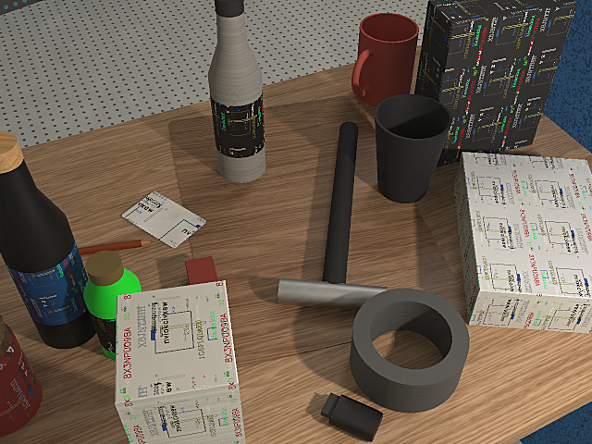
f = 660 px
Q: Is distance camera to the box seen at [491, 68] smaller than 40 cm?
A: no
Q: Depth of the bottle seen at [236, 98] from the viewer? Answer in centimetres. Leave out the unit.
A: 73.0
Q: Range to the plug seen at [352, 416]? Answer in centimetres. Leave out the unit.
A: 58.1
Q: Looking at this photo, would you say the spot at pixel [540, 161] is nearer to the camera than the spot at pixel [135, 289]?
A: no
Q: Is distance camera to the spot at pixel [130, 436] smaller than 90 cm?
A: yes
Q: what is distance of the spot at pixel [29, 286] to the camera
Answer in centimetres. Leave out the unit.
A: 58.3
Q: dist the bottle seen at [236, 98] to the box seen at [491, 68]? Answer in centimetres. Leave out the unit.
A: 29.7
